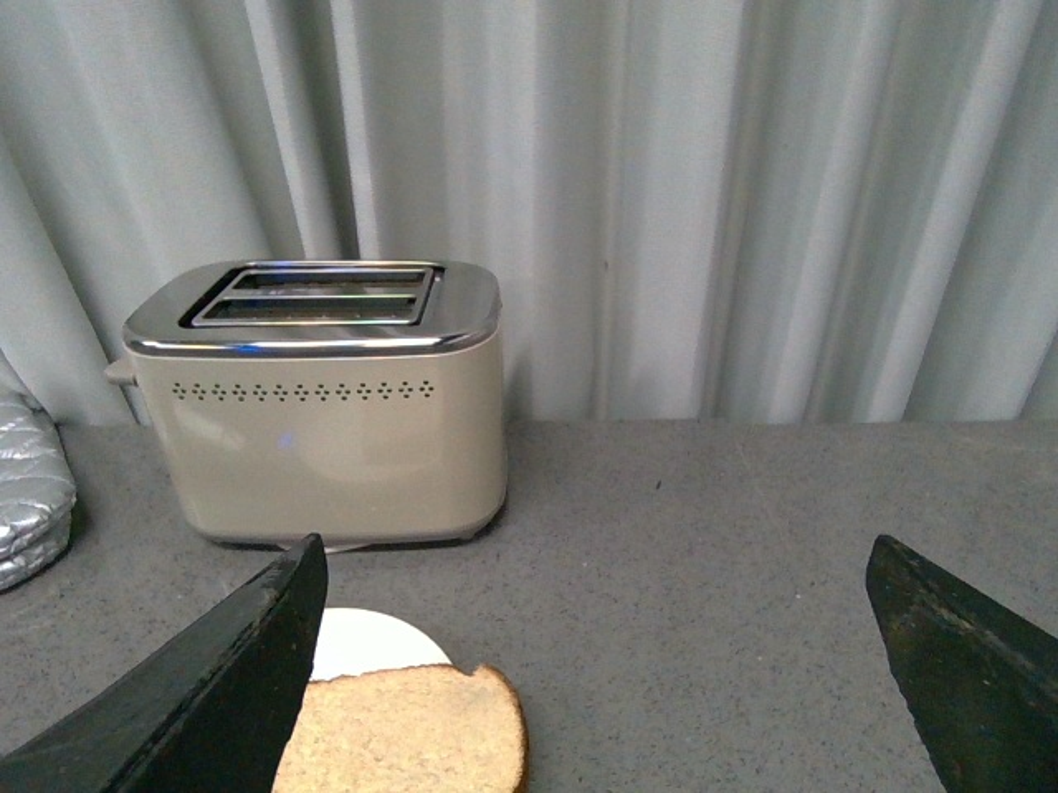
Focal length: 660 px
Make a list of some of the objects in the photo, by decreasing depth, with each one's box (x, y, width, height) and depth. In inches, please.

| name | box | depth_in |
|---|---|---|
| white curtain | [0, 0, 1058, 423] | 24.0 |
| silver foil bag | [0, 388, 76, 202] | 20.2 |
| beige toaster | [107, 261, 399, 287] | 17.0 |
| white plate | [311, 608, 139, 73] | 16.8 |
| bread slice | [273, 664, 254, 129] | 14.0 |

